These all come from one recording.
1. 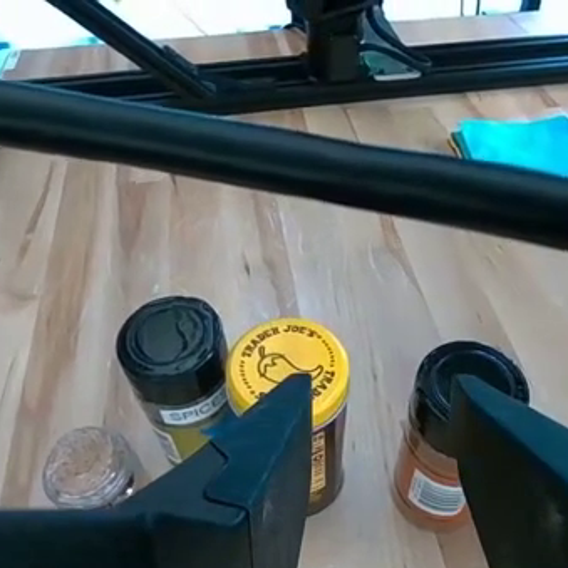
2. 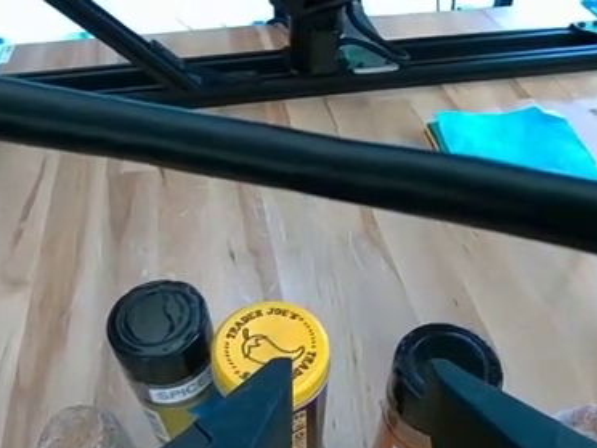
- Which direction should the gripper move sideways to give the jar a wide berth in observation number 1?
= right
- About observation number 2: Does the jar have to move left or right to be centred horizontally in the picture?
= right
